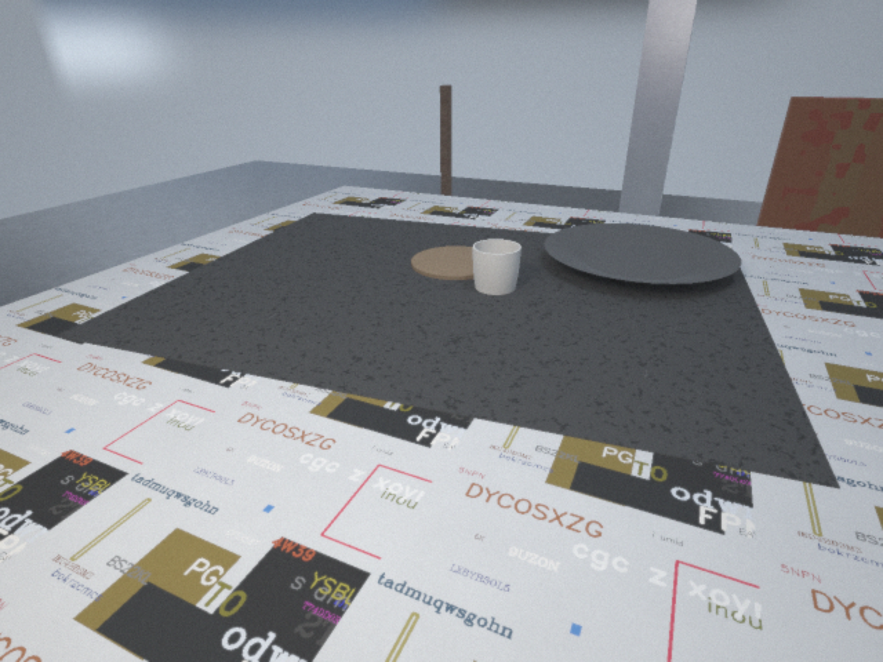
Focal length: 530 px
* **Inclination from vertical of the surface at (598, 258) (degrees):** 90
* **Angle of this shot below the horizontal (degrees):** 27
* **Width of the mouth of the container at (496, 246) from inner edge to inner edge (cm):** 4
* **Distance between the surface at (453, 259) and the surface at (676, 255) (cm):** 25
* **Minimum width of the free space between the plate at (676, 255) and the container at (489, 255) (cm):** 5
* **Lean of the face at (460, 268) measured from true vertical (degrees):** 90
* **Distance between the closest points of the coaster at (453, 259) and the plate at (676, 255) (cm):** 5
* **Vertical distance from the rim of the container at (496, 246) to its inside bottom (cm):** 4
